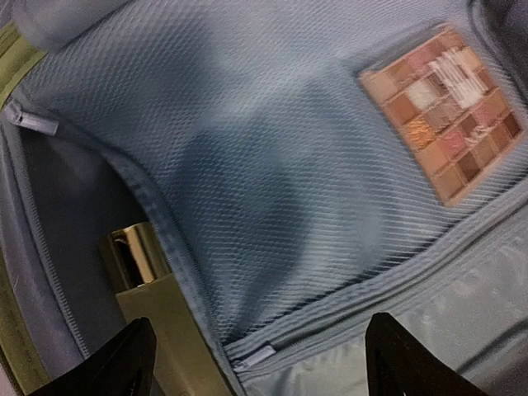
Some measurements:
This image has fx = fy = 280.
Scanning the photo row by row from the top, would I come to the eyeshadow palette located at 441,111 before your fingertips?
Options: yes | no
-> yes
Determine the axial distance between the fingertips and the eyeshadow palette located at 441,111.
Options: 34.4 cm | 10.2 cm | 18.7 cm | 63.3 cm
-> 10.2 cm
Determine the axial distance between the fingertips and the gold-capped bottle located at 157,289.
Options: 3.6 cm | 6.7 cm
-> 6.7 cm
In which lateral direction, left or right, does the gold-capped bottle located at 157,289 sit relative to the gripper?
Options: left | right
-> left
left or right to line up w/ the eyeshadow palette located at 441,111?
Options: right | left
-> right
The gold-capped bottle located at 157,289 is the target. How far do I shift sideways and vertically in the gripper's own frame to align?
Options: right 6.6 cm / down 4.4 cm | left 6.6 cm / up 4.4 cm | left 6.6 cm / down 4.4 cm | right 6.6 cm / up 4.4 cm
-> left 6.6 cm / down 4.4 cm
